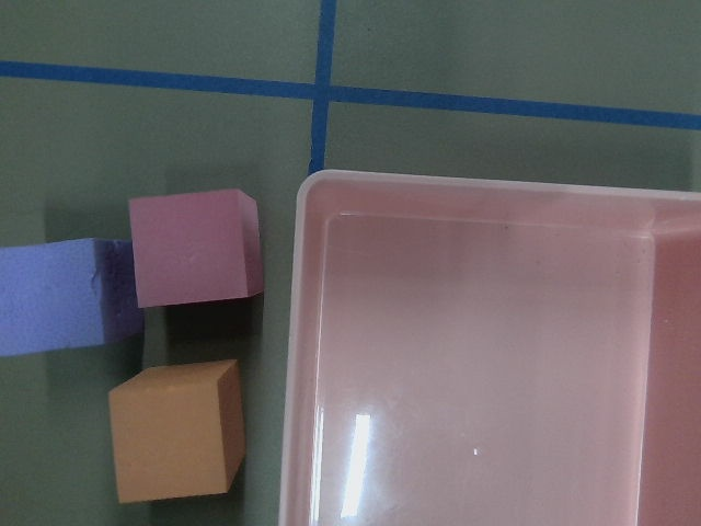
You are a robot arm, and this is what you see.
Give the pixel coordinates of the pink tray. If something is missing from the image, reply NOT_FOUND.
column 493, row 352

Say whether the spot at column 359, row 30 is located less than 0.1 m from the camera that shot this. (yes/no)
No.

